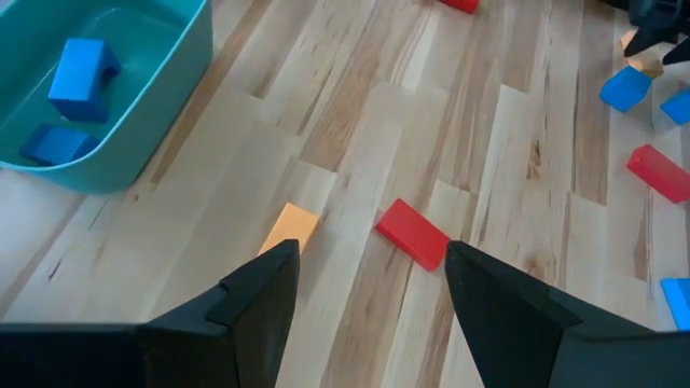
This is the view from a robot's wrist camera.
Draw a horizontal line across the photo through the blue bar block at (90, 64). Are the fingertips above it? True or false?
false
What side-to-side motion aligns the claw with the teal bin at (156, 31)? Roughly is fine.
191 millimeters left
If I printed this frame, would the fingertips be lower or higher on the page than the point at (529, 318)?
higher
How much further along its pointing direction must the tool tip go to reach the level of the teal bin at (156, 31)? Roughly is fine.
264 millimeters
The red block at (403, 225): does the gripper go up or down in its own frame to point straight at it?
down
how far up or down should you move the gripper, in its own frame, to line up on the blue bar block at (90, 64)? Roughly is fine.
61 millimeters up
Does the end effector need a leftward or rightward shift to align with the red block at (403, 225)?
right
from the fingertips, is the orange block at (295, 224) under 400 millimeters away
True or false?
true
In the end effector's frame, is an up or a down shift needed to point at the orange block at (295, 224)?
down
